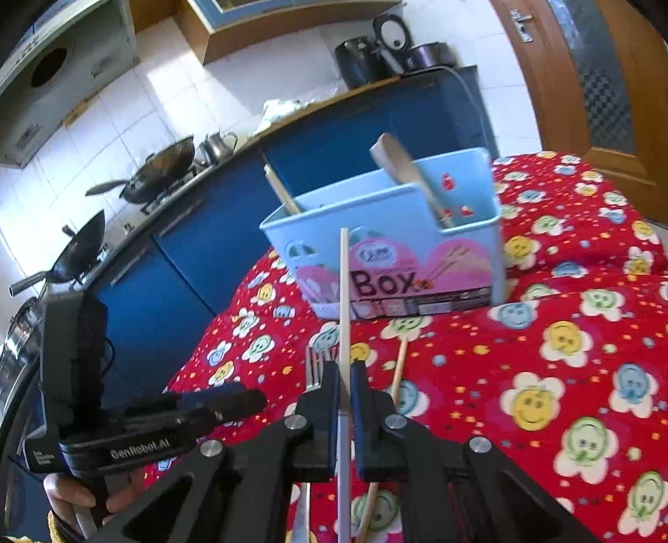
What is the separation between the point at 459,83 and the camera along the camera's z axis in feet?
3.306

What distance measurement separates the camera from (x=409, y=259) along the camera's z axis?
19.0 centimetres

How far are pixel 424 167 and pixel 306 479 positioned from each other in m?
0.218

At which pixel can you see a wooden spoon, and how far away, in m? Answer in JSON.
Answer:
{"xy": [404, 167], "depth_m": 0.198}

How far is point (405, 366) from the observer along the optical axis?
0.179 meters

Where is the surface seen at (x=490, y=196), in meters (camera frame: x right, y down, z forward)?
(0.118, -0.060, 0.179)

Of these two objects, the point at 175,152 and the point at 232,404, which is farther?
the point at 175,152

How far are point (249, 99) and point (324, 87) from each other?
40.1 centimetres

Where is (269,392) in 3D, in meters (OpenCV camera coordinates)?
(-0.058, 0.106, 0.223)

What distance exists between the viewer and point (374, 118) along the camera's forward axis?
0.853m

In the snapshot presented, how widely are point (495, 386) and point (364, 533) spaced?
116 mm

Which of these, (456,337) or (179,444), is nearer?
(179,444)

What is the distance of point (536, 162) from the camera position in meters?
0.323

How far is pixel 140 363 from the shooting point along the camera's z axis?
65.0 centimetres

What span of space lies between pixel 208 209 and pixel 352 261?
607 millimetres

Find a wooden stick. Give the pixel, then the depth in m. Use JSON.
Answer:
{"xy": [281, 194], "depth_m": 0.266}

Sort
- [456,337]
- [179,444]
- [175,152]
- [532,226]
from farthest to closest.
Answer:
1. [175,152]
2. [532,226]
3. [456,337]
4. [179,444]

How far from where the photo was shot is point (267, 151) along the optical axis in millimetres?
713

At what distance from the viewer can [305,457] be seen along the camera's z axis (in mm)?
63
